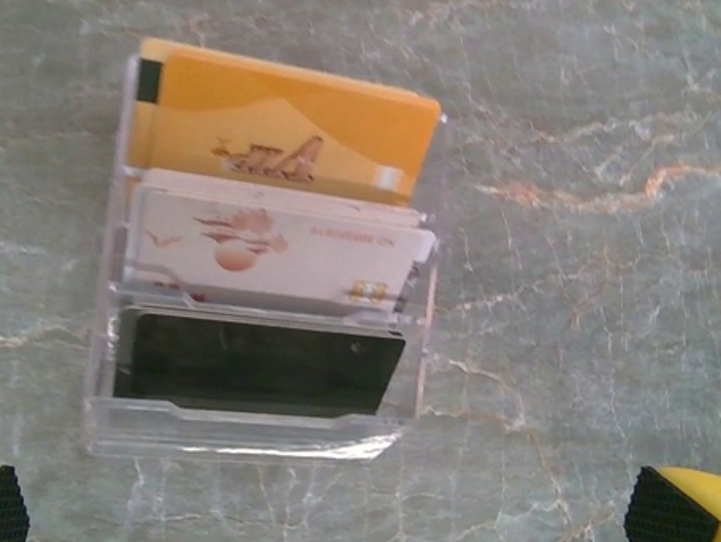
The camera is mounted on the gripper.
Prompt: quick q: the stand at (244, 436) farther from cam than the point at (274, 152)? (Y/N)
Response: Y.

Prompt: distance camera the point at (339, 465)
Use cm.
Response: About 23.8 cm.

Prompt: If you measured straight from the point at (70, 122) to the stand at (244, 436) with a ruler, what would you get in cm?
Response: About 13.4 cm.

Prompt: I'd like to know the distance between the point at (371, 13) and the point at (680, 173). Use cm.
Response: About 17.5 cm.

